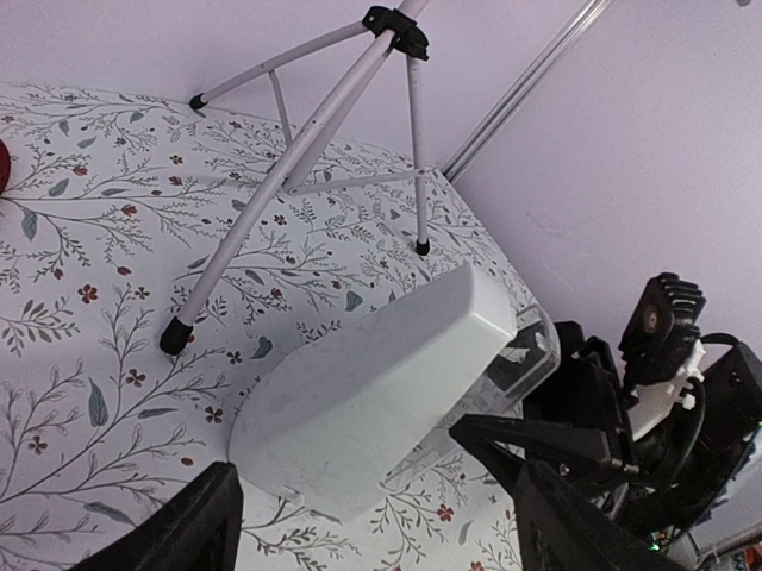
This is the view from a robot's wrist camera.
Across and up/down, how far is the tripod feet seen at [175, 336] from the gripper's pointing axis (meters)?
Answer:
0.146 left / 0.063 down
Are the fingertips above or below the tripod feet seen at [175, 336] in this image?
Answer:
below
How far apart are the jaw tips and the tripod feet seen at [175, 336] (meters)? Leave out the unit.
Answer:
0.225
